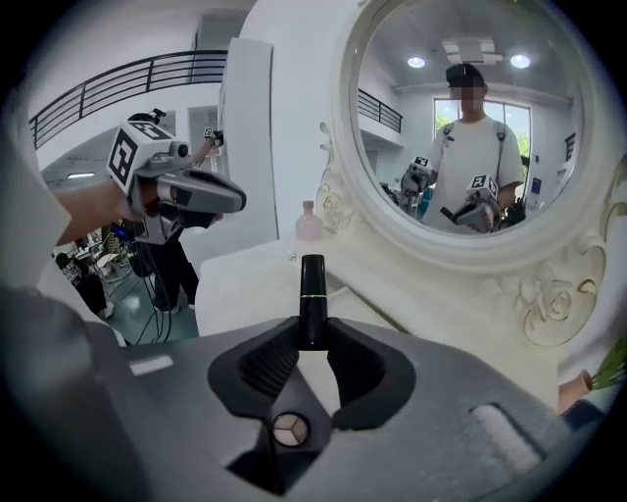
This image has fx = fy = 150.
**Depth reading at the surface at <261, 299>? Say it as you would aloud.**
Thirty-four centimetres.

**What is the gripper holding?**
It is holding a slim black tube with a thin light band around it.

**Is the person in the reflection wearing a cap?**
Yes, a dark cap.

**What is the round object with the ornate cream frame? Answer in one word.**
Mirror

**Range to the black lipstick tube at <313, 290>? Say it as you would aloud.**
Twelve centimetres.

**Tell me if the surface at <310, 225> is nearer to the camera than 70 centimetres.**
Yes.

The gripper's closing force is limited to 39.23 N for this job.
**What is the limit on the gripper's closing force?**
The closing force is limited to 39.23 N.

